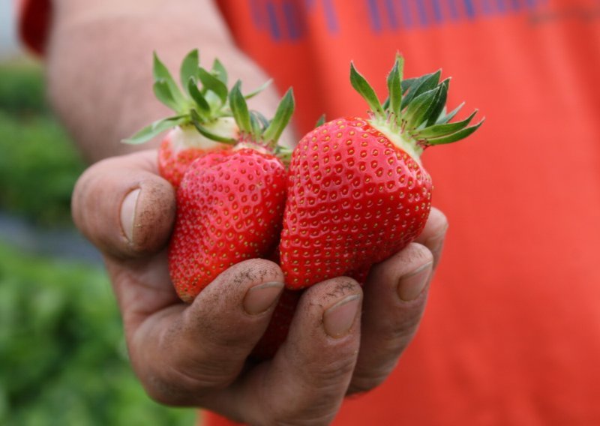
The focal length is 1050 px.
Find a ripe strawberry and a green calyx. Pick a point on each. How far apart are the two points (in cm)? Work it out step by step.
Ripe strawberry: at (364, 180), depth ≈ 27.3 cm
Green calyx: at (190, 98), depth ≈ 30.6 cm
Offset in the image plane ≈ 5.5 cm
Depth offset = 30.6 - 27.3 = 3.3 cm
Straight-line distance = sqrt(offset in the image plane^2 + depth offset^2) = sqrt(5.5^2 + 3.3^2) = 6.4 cm
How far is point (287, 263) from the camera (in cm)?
28.2
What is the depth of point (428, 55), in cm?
40.2
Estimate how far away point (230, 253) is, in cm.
28.6
